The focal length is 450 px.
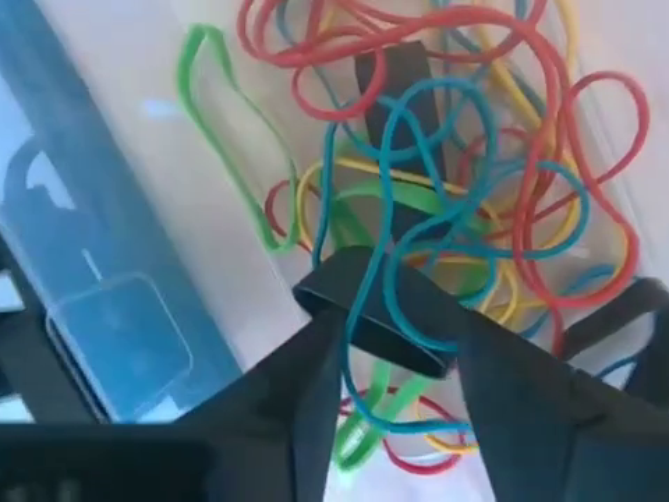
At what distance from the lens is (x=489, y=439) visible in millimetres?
82

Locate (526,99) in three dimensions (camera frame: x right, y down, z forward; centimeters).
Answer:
(5.5, -4.4, 12.8)

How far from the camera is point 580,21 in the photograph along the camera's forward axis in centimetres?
12.4

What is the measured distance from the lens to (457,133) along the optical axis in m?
0.129

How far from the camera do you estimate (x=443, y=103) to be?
12.9 centimetres

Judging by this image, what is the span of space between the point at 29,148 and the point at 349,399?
14.4 centimetres

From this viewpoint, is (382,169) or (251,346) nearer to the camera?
(382,169)

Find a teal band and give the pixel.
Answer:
(388, 211)

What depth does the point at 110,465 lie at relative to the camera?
3.6cm

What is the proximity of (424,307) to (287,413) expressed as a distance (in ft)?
0.225

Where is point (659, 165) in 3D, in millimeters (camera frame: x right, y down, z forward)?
(97, -26, 129)

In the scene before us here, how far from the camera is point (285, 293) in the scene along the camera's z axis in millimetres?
171

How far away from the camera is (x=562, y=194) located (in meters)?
0.132

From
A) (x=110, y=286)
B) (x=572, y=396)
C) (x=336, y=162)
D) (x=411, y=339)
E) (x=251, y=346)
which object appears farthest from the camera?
(x=251, y=346)

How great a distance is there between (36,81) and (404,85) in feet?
0.430

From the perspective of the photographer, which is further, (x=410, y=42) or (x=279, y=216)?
(x=279, y=216)

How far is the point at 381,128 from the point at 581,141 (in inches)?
2.36

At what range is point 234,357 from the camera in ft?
0.597
